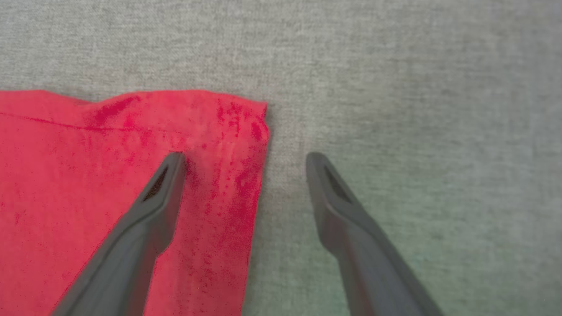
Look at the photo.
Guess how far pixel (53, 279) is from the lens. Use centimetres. 11.0 cm
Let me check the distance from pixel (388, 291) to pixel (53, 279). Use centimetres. 12.2 cm
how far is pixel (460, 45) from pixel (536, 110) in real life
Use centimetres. 3.3 cm
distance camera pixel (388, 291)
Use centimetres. 6.7 cm
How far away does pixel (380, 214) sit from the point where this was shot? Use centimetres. 10.7 cm
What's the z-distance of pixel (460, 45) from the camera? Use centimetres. 11.1 cm
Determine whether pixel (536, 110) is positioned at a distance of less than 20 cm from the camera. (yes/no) yes
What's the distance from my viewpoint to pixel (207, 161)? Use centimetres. 11.0 cm
